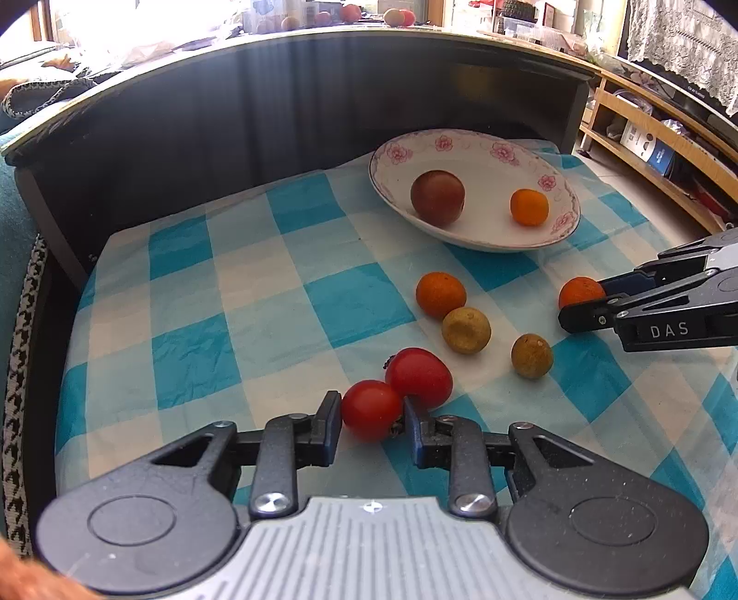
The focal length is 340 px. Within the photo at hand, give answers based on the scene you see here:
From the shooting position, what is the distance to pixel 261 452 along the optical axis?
0.268 ft

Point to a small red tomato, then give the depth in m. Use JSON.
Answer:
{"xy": [371, 409], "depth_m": 0.143}

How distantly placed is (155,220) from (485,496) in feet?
1.069

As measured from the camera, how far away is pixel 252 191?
0.284 meters

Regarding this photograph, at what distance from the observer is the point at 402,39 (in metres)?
0.216

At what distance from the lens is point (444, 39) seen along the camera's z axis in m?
0.224

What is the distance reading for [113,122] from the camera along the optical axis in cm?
17.6

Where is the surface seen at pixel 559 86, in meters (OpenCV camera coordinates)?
(0.237, -0.295, 0.310)

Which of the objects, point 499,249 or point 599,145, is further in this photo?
point 599,145

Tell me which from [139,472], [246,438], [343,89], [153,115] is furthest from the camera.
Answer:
[343,89]

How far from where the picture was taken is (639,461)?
152 mm

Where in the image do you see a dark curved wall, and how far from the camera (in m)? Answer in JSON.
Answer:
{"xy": [277, 116], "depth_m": 0.243}

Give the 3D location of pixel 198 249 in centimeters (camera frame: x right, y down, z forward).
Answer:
(-14.1, -5.8, 24.8)

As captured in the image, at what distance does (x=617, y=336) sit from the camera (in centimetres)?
20.8

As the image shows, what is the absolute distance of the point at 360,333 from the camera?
8.26 inches

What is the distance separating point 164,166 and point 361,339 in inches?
8.80

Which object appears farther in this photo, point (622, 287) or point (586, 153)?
point (586, 153)

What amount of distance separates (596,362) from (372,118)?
0.912ft

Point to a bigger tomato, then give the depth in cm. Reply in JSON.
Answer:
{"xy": [419, 377], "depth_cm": 16.5}

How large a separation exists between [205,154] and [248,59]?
9.1 cm
